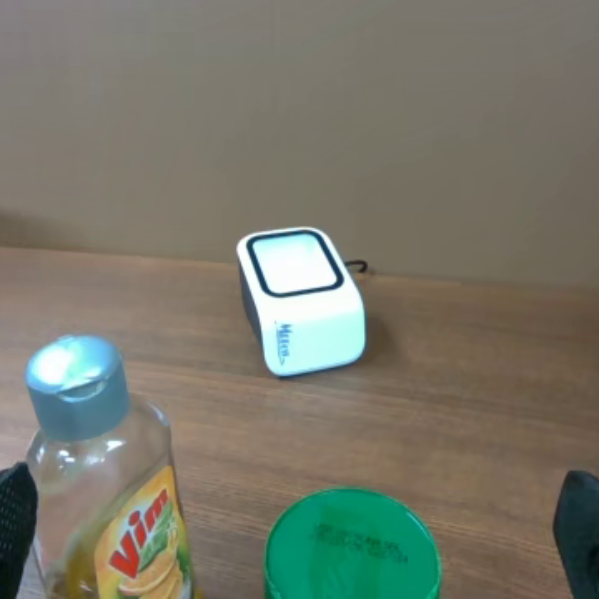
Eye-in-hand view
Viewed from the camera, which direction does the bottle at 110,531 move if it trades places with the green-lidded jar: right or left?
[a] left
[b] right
[b] right
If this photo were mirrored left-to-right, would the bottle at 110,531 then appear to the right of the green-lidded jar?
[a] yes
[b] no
[a] yes
